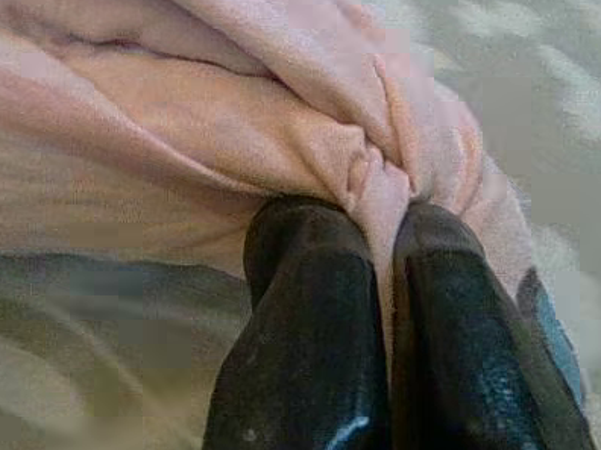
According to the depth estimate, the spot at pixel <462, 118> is 11.3 centimetres from the camera.
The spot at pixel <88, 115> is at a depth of 9.4 centimetres.
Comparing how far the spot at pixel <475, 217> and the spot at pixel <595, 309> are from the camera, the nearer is the spot at pixel <475, 217>.
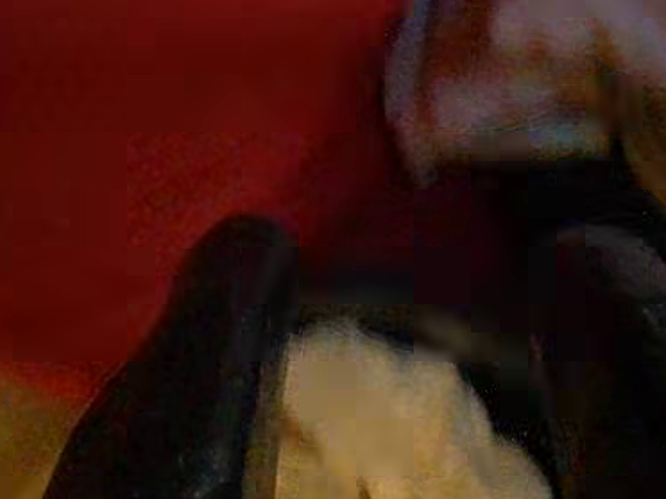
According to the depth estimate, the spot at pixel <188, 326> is 7.3 centimetres from the camera.
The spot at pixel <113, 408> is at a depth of 6.5 centimetres.
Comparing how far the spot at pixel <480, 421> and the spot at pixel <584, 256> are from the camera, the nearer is the spot at pixel <584, 256>.
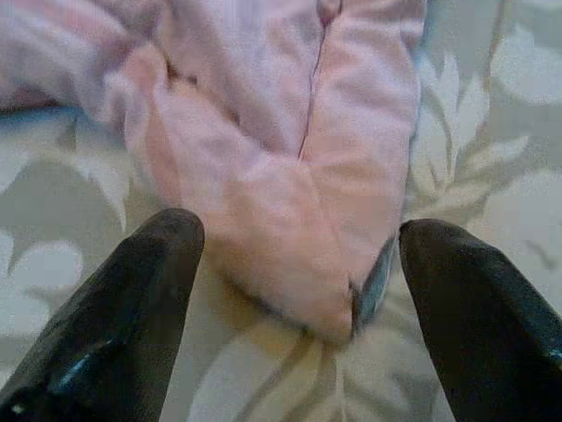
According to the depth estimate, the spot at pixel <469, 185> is 15.3 centimetres from the camera.
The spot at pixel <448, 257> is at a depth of 7.9 centimetres.
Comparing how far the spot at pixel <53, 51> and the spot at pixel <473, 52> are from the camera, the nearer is the spot at pixel <53, 51>.
